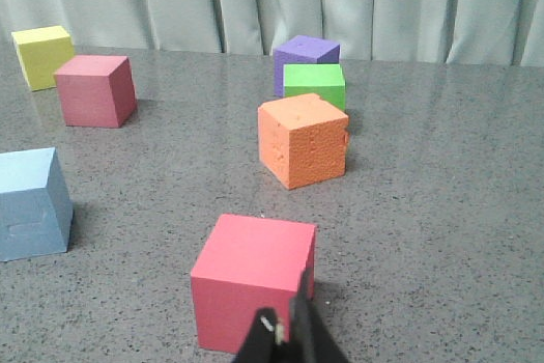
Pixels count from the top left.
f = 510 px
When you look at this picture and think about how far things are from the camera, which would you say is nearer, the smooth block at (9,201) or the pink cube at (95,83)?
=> the smooth block
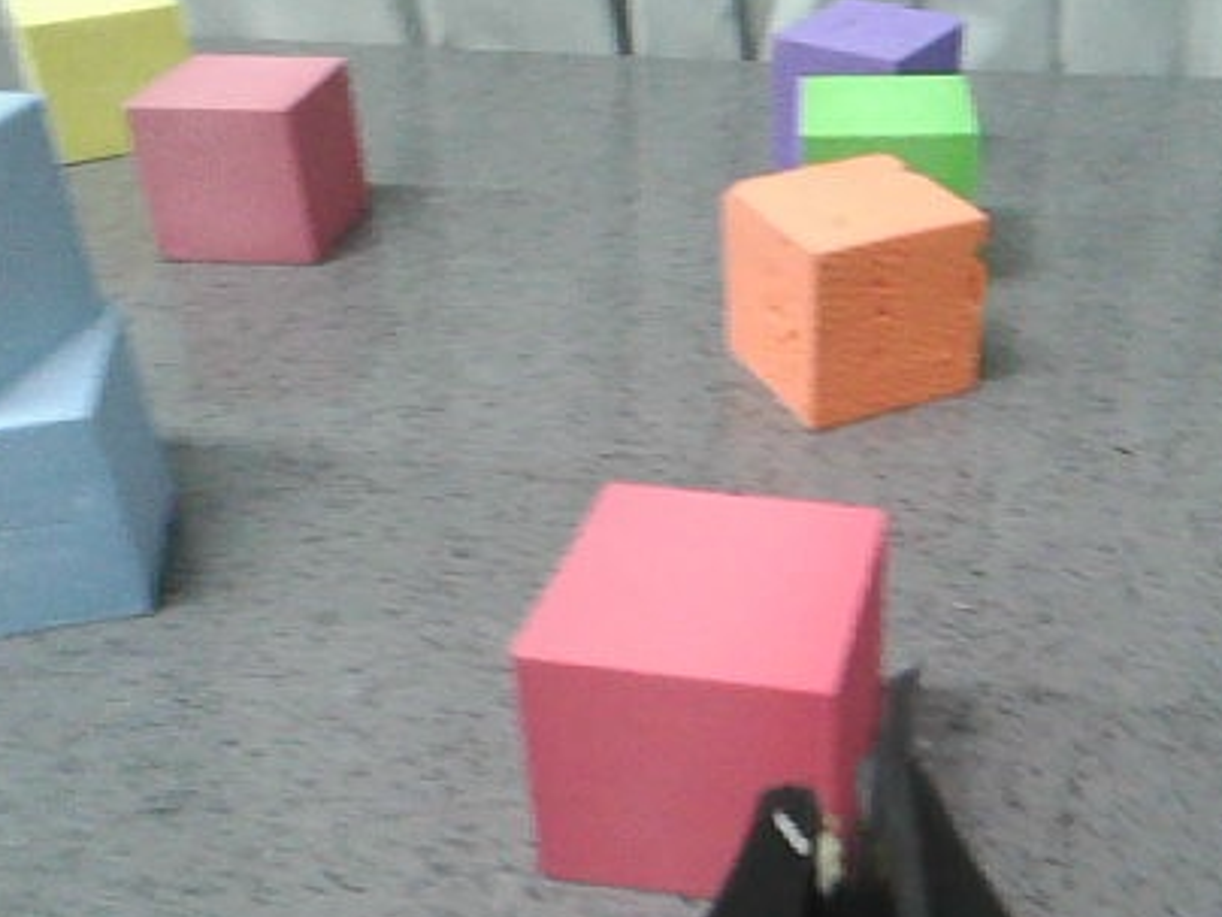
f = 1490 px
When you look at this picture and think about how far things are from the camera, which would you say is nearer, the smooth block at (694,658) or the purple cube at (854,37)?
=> the smooth block
